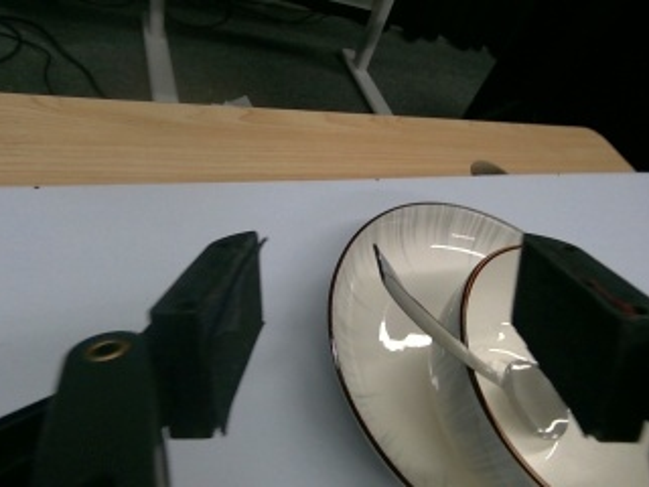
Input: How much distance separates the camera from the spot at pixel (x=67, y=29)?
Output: approx. 1.38 m
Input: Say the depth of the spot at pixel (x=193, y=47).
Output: approx. 1.49 m
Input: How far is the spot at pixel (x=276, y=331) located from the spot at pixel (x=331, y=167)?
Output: approx. 0.16 m
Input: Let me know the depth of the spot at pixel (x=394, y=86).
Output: approx. 1.79 m
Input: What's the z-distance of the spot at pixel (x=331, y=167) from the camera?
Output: approx. 0.34 m
